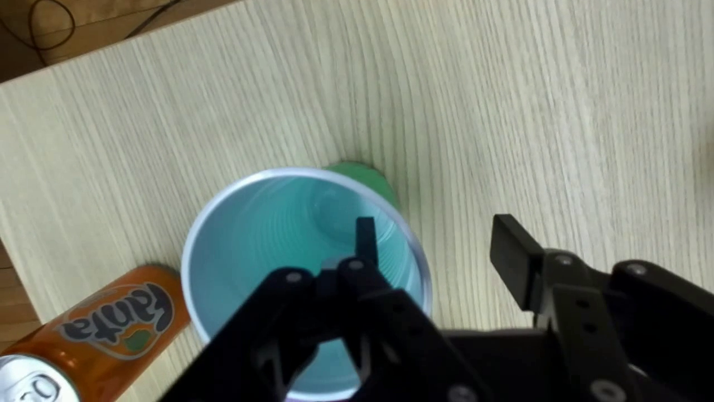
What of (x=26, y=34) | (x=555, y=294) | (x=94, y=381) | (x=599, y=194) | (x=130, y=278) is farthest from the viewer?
(x=26, y=34)

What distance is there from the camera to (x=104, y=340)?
0.723 ft

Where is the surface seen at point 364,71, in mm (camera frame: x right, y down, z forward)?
(3, -76, 240)

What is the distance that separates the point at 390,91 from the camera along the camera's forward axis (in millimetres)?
241

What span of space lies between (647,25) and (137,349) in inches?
13.09

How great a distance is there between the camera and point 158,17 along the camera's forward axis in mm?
1019

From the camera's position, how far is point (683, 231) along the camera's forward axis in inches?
9.42

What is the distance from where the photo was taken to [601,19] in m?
0.218

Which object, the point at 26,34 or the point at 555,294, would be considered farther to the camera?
the point at 26,34

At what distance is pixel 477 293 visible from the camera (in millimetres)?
264

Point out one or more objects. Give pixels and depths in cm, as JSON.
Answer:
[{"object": "orange Fanta can", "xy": [116, 329], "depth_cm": 23.0}]

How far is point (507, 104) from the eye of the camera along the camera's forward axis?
0.769ft

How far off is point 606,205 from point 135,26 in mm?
1153

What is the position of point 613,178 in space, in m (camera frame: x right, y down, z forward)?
(0.147, -0.013, 0.237)

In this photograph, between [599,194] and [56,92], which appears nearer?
[599,194]

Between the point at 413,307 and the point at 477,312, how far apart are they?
186mm

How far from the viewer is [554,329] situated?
3.63 inches

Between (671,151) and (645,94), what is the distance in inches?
1.42
